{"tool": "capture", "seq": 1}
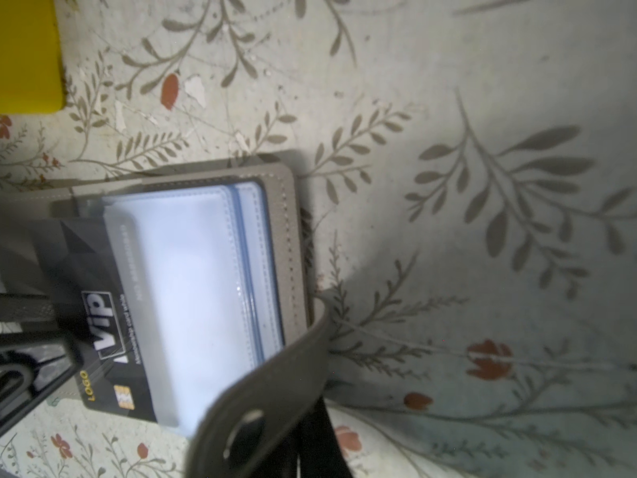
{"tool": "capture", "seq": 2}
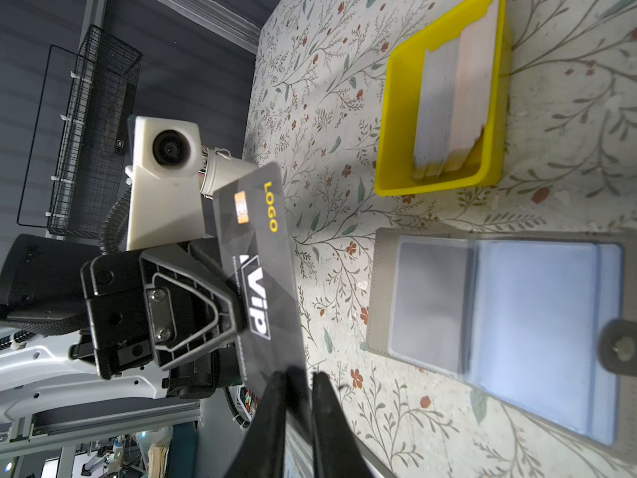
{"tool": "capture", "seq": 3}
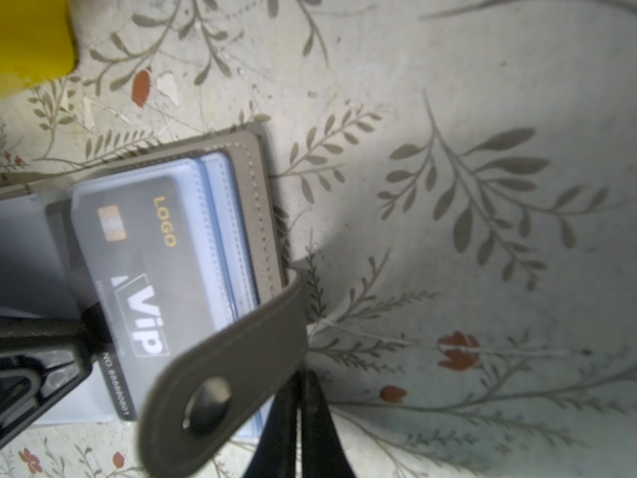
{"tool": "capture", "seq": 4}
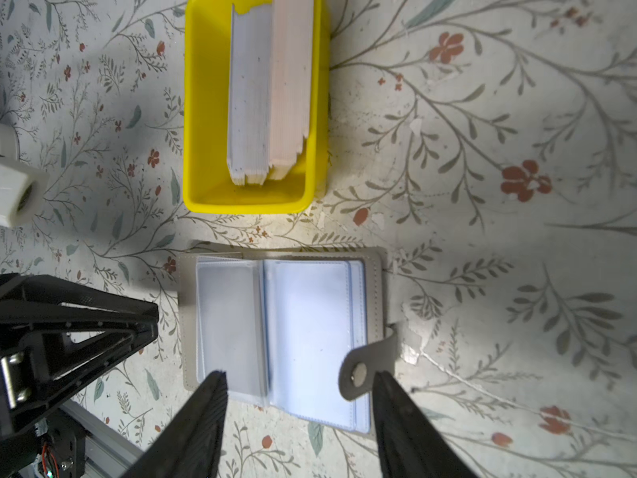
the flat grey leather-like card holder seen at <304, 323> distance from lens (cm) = 17.5
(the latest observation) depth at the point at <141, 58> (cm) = 24.4
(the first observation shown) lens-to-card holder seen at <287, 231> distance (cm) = 8.2
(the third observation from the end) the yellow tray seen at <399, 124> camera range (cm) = 25.5
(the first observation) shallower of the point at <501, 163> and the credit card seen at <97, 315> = point at <501, 163>
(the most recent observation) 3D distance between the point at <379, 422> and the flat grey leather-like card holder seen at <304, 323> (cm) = 8.7
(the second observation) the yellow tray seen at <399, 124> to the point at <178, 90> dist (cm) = 67.8
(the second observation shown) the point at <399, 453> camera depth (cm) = 24.2
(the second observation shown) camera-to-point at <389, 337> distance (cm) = 23.8
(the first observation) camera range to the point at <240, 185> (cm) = 8.0
